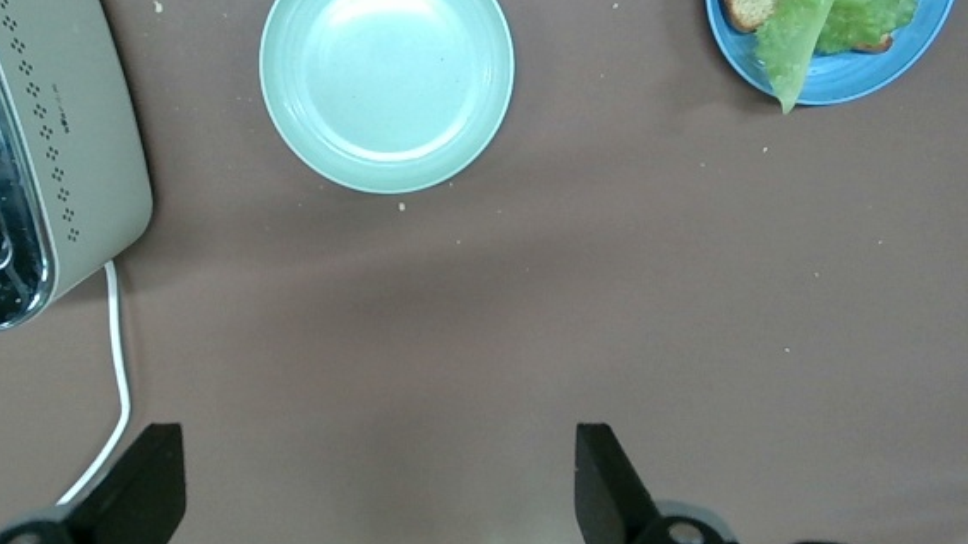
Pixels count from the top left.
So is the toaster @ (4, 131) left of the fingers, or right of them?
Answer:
left
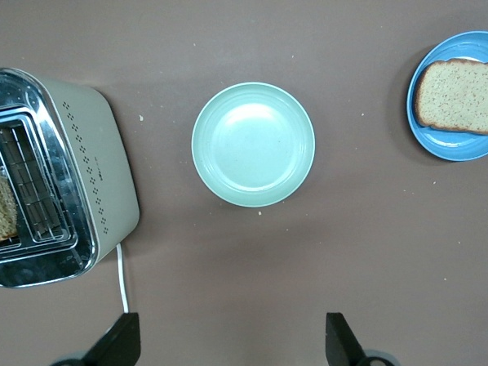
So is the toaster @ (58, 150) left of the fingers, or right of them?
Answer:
left
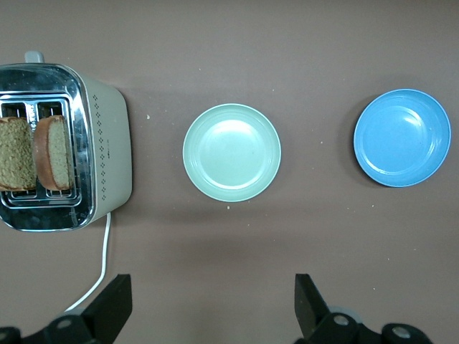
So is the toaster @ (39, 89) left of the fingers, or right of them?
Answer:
left
